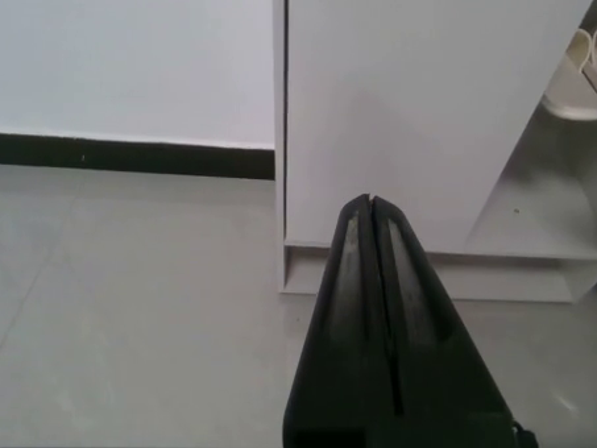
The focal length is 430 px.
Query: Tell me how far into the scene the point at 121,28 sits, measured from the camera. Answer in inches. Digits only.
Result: 28.1
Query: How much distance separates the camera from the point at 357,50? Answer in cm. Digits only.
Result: 41.7
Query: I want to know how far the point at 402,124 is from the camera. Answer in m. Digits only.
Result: 0.477
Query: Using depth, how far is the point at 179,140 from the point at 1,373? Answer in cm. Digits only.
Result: 48.6
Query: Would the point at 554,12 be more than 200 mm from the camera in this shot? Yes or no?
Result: yes
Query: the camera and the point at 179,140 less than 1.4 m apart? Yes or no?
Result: yes
